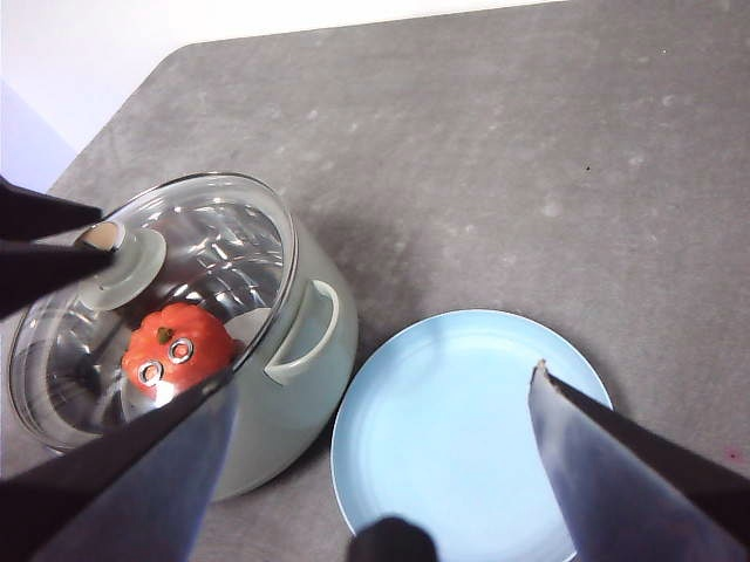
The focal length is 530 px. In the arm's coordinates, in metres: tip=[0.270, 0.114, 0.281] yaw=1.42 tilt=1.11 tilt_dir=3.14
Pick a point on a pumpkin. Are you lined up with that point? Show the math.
Pumpkin: pixel (179, 348)
Where the gripper would land if it went straight down: below the picture
Gap right in the picture ≈ -0.193 m
Gap up in the picture ≈ 0.140 m
Picture right, in the arm's axes = (cos(yaw), sin(yaw)) = (cos(1.42), sin(1.42)) = (0.150, 0.989)
Picture up, in the arm's axes = (-sin(yaw), cos(yaw)) = (-0.989, 0.150)
Move = gap right * picture right + gap up * picture up = -0.193 * (0.150, 0.989) + 0.140 * (-0.989, 0.150) = (-0.167, -0.170) m
Target = tip + move = (0.270, 0.114) + (-0.167, -0.170) = (0.103, -0.056) m
Length of the move = sqrt((-0.167)^2 + (-0.170)^2) = 0.238 m
Lined up (within 0.02 m)? 0.238 >= 0.02, so no
